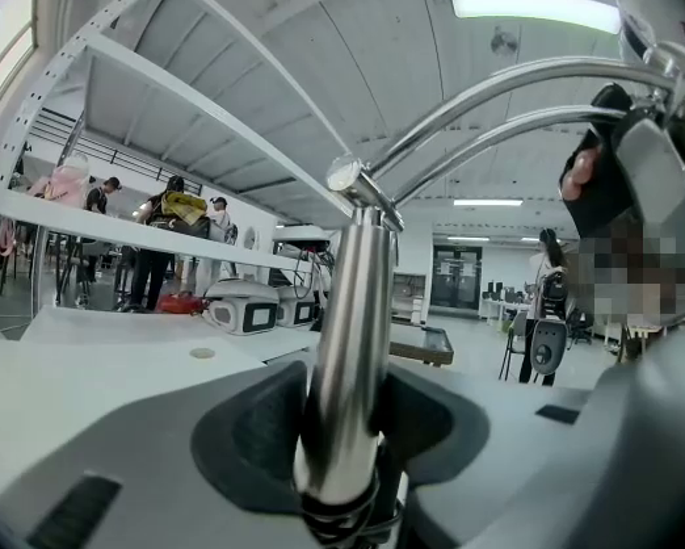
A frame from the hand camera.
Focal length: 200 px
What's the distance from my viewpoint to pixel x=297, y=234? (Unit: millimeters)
Roughly 984 millimeters
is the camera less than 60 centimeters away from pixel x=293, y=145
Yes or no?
No
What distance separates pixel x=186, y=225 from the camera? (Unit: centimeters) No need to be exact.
Roughly 62 centimeters
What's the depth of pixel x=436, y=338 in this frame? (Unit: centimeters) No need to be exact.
Roughly 122 centimeters
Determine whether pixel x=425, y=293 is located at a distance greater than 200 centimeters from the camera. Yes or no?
Yes
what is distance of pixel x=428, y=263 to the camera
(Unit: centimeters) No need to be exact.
Roughly 463 centimeters
